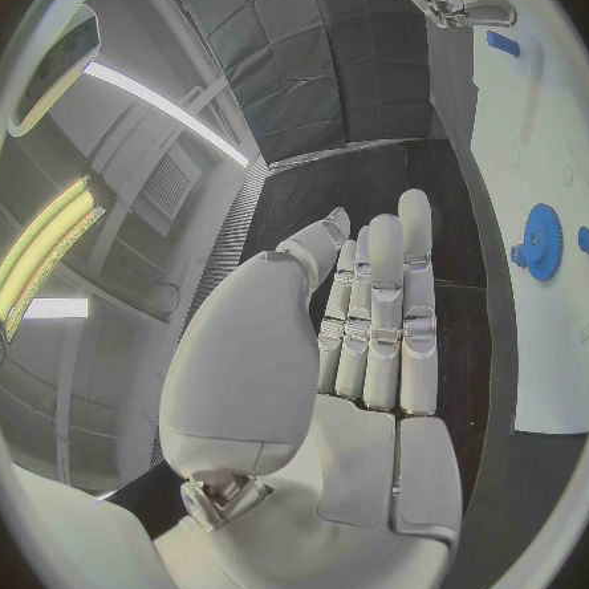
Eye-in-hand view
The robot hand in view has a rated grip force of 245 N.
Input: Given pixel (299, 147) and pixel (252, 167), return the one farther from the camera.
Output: pixel (252, 167)
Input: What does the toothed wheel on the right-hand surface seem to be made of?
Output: It seems to be made of plastic.
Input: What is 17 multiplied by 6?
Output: 17 multiplied by 6 is 102.
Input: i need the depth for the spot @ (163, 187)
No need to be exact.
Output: about 1.3 meters
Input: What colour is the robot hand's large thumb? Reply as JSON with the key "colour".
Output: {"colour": "white"}
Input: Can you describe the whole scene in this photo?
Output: A pale robotic hand with jointed fingers reaches out in the middle of a wide, fisheye-style view. To the right is a light work surface with a few small plastic parts on it, and dark sheeting hangs at the top. On the left, the ceiling is visible with bright strip lights.
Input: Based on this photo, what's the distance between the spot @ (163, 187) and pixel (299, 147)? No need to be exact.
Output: about 1.3 meters
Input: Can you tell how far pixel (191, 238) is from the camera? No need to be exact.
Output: about 1.5 meters
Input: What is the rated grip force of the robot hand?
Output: The robot hand's rated grip force is 245 N.
